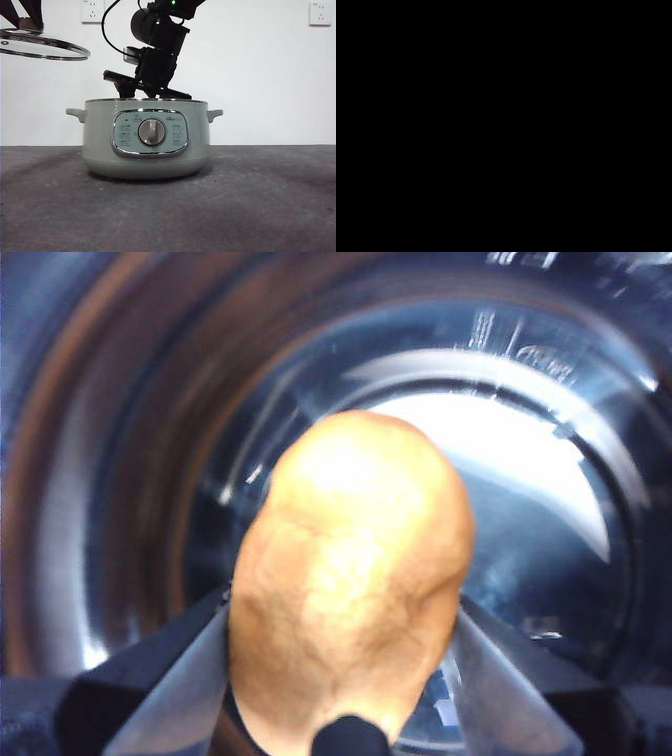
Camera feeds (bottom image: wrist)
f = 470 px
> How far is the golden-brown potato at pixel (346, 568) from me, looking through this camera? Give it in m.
About 0.083 metres.
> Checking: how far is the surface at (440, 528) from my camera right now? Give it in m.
0.090 metres or so.
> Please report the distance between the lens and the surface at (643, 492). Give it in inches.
That's 6.4 inches.
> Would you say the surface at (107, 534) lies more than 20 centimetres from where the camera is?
No
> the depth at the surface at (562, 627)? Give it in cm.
17.3 centimetres or so.
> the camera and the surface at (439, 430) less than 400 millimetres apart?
Yes
